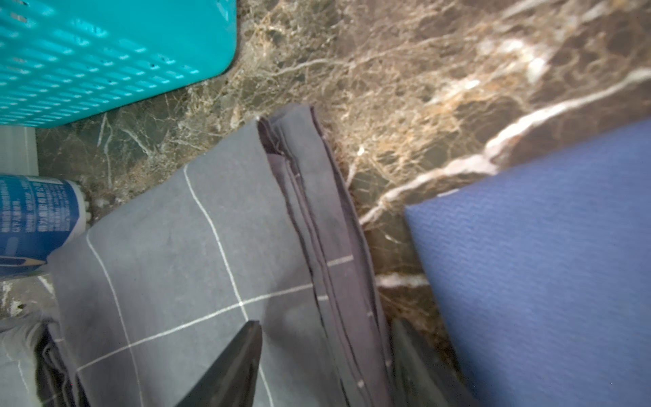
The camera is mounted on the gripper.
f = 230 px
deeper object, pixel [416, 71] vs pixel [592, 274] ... pixel [416, 71]
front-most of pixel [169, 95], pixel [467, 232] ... pixel [467, 232]
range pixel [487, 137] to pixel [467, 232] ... 4 cm
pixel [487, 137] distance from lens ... 9 cm
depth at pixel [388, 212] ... 10 cm
